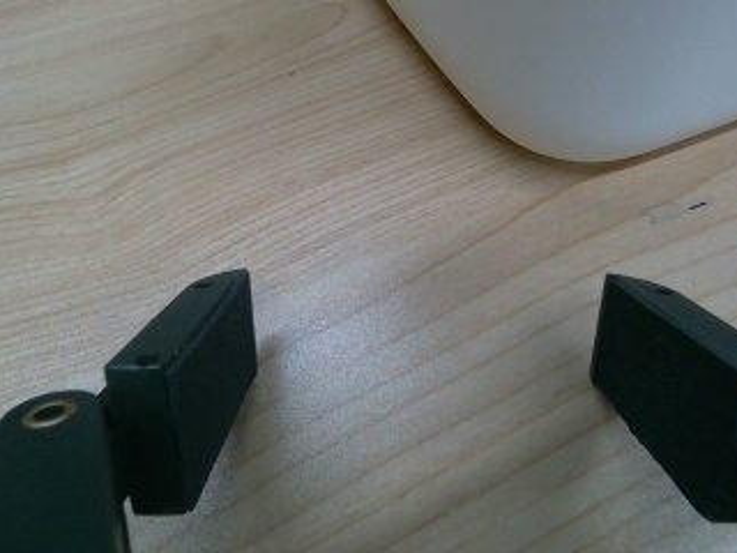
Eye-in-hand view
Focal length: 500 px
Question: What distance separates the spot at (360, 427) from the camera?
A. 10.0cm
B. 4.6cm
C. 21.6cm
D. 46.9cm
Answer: A.

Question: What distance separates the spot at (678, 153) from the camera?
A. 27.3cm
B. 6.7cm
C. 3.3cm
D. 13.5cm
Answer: D.

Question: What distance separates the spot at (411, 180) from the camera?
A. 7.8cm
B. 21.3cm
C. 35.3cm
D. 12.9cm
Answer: D.

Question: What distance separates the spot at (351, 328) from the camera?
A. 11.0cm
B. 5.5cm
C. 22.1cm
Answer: A.

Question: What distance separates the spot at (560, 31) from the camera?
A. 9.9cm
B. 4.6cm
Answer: A.

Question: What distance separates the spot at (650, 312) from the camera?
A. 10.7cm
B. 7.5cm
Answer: B.

